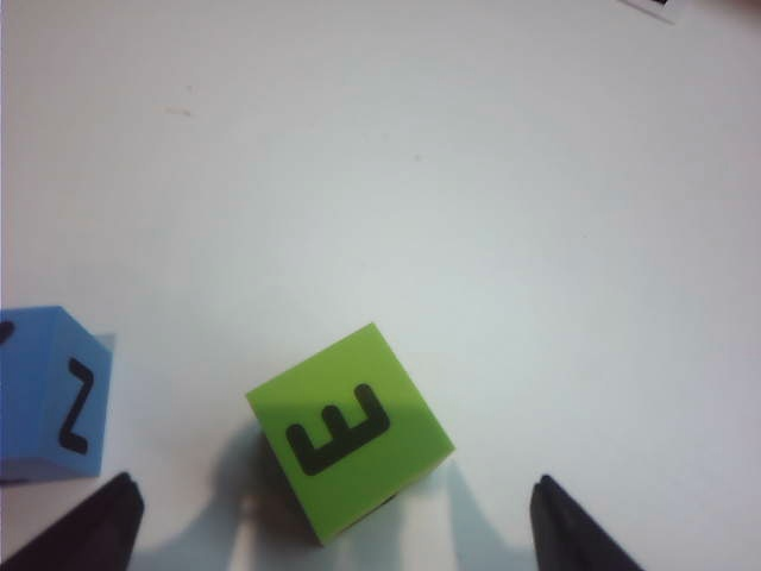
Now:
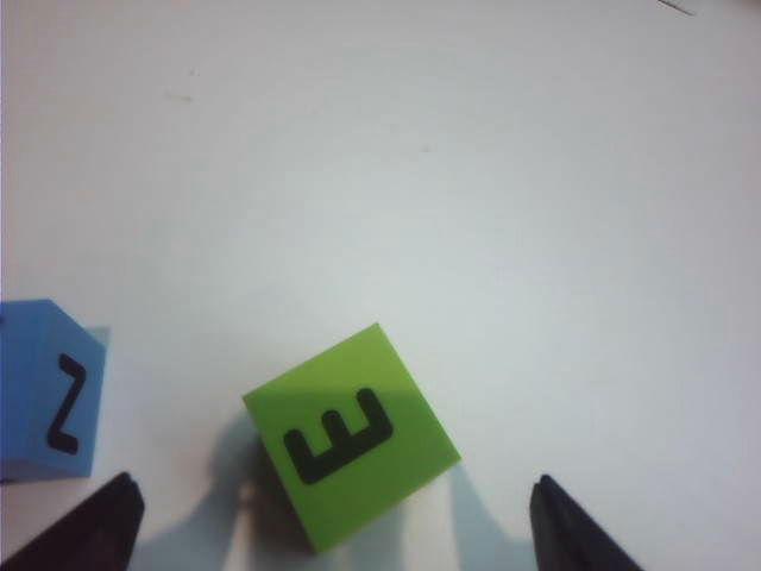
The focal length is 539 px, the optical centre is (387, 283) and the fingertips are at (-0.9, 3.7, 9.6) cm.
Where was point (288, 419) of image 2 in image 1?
[289, 414]
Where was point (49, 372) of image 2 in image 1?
[59, 376]
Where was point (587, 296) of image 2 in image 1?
[579, 297]
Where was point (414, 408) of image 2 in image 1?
[409, 402]
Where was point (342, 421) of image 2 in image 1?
[341, 416]
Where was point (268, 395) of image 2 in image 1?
[269, 392]
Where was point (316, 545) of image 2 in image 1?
[318, 530]
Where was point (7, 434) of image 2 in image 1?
[22, 434]
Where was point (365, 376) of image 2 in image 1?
[362, 373]
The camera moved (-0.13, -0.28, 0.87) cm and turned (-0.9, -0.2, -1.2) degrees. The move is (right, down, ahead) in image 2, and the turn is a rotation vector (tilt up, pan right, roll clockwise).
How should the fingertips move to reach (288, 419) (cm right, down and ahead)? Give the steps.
Match in image 1: (289, 414)
Lens distortion: small
Corrected for the turn = (289, 414) rotated by (0.9, 0.2, 1.2) degrees = (289, 403)
Parallax in y = 403 − 419 = -16 px
Pixels from centre = 403 − 283 = 120 px
Depth = (focal length × move down − pixels from centre × move ahead) / parallax = (539 × (-0.28) − 120 × 0.87) / (-16) = (-150.92 − 104.4) / (-16) = -255.32 / (-16) = 16.0 cm
Right of the camera = (x − centre x) × depth / focal length = (288 − 387) × 16.0 / 539 = -2.9 cm
Down from the camera = (y − centre y) × depth / focal length = (419 − 283) × 16.0 / 539 = 4.0 cm
From the fingertips = (right, down, depth) − fingertips = (-2.9, 4.0, 16.0) − (-0.9, 3.7, 9.6) = (-2.0, 0.3, 6.4) cm
Between the fingers? no
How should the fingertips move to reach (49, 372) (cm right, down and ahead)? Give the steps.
Match in image 1: (59, 376)
Lens distortion: small
Corrected for the turn = (59, 376) rotated by (0.9, 0.2, 1.2) degrees = (61, 360)
Parallax in x = 61 − 49 = 12 px
Pixels from centre = 61 − 387 = -326 px
Depth = (focal length × move right − pixels from centre × move ahead) / parallax = (539 × (-0.13) − (-326) × 0.87) / 12 = (-70.07 − (-283.62)) / 12 = 213.55 / 12 = 17.8 cm
Right of the camera = (x − centre x) × depth / focal length = (49 − 387) × 17.8 / 539 = -11.2 cm
Down from the camera = (y − centre y) × depth / focal length = (372 − 283) × 17.8 / 539 = 2.9 cm
From the fingertips = (right, down, depth) − fingertips = (-11.2, 2.9, 17.8) − (-0.9, 3.7, 9.6) = (-10.3, -0.8, 8.2) cm
Between the fingers? no
